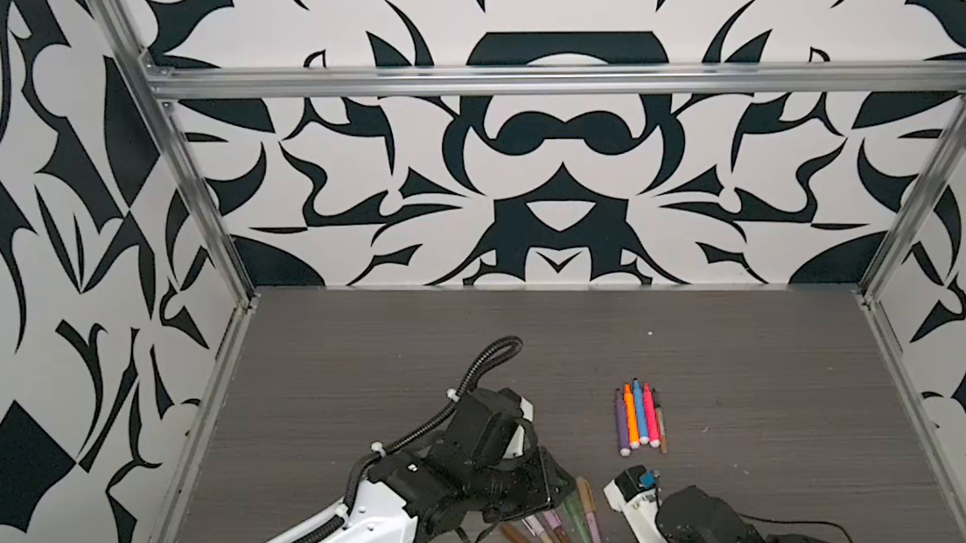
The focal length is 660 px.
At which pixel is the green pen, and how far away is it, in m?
(667, 402), 1.072 m
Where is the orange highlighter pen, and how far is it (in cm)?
(632, 426), 102.9 cm
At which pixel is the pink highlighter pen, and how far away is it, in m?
(653, 439), 1.018 m
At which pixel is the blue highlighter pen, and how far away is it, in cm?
(643, 435), 101.9 cm
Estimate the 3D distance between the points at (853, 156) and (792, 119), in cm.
13.4
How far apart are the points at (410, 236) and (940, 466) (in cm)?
95.7
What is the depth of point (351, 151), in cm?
104.9
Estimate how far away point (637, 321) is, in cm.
125.6
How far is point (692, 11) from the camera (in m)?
0.890
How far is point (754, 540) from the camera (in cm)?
60.6
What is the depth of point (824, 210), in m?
1.150
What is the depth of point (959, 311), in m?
1.036
